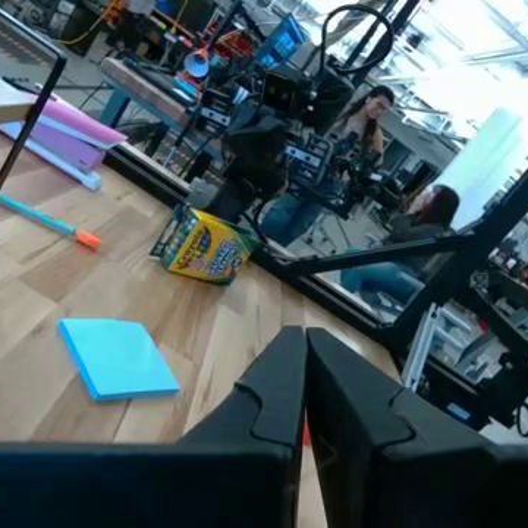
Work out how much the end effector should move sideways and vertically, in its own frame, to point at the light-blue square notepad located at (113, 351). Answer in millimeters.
Left 132 mm, down 130 mm
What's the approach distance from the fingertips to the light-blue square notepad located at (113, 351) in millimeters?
227 mm
